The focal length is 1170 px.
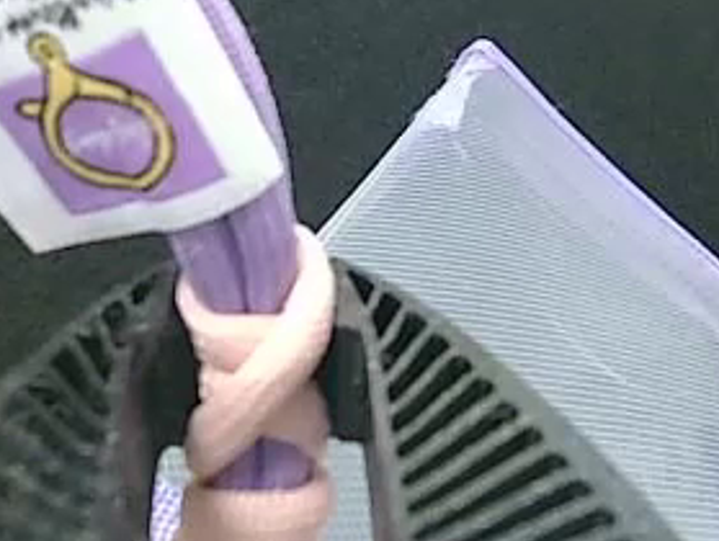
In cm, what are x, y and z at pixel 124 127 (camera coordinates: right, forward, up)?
(-2.0, 10.1, 1.2)

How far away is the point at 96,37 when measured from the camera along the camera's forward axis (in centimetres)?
9.6

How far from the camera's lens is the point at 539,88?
37.1 centimetres

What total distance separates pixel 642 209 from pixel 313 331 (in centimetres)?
24.7

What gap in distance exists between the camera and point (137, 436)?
0.361 feet

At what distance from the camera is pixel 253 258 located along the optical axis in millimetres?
113

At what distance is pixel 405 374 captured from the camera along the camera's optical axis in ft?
0.37

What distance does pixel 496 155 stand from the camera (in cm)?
35.2

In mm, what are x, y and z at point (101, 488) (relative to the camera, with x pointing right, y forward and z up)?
(-21, 99, -18)

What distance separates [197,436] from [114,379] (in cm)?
1.4

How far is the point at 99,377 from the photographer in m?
0.11

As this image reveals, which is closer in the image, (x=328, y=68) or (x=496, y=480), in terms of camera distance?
(x=496, y=480)

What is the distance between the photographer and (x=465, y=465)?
0.329 feet

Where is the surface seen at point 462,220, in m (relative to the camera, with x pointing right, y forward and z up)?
(0.030, 0.337, 0.014)

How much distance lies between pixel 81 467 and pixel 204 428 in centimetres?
2.0

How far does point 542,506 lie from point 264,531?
36mm

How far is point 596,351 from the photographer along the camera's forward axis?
12.56 inches

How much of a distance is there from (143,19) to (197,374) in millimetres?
40
